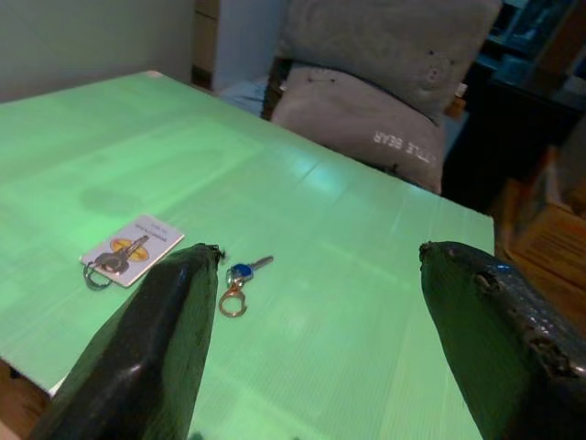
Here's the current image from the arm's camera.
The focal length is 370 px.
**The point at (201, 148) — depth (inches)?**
18.7

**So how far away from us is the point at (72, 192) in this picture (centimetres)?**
35.7

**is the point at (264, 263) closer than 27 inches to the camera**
yes

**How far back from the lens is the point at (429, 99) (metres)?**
0.803

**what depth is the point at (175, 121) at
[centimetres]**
51.6

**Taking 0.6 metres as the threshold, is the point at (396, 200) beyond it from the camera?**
no

